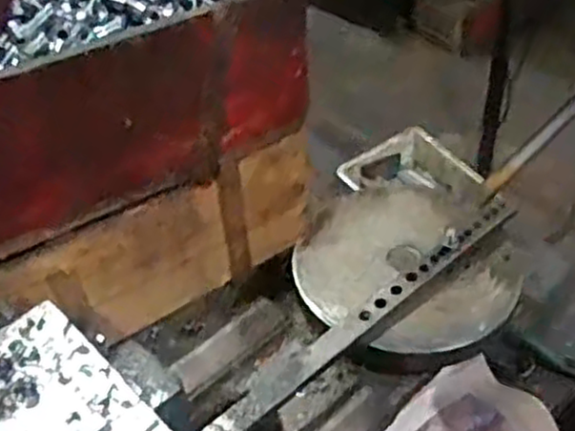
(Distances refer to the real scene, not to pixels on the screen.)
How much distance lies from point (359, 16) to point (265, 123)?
210.6 cm

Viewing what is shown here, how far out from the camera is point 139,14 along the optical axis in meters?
0.686

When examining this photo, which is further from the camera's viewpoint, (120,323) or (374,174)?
(374,174)

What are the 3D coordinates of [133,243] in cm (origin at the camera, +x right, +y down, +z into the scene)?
(-14.1, 2.6, 68.5)

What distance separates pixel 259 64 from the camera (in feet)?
2.083

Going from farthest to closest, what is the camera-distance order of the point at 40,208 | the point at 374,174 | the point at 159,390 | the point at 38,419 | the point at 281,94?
1. the point at 374,174
2. the point at 281,94
3. the point at 40,208
4. the point at 159,390
5. the point at 38,419

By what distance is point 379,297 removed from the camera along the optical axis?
0.578m

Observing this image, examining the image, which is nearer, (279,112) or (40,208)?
(40,208)

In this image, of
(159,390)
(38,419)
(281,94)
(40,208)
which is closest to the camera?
(38,419)

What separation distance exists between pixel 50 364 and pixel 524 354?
0.445m

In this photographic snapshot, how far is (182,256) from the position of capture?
28.84 inches

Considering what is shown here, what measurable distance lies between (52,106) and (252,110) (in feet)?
0.579

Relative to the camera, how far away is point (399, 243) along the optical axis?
24.79 inches

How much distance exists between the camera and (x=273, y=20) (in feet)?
2.067

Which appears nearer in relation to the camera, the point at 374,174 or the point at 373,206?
the point at 373,206

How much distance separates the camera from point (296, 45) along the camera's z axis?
0.660 meters

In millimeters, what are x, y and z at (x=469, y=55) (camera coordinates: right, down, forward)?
(620, -543, 2441)

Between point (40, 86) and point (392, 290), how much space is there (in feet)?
1.012

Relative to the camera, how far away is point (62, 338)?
0.514 meters

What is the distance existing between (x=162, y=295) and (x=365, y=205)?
0.227m

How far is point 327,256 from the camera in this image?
610mm

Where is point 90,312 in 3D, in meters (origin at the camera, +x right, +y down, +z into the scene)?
(-0.180, 0.088, 0.683)

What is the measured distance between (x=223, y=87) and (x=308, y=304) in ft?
0.646
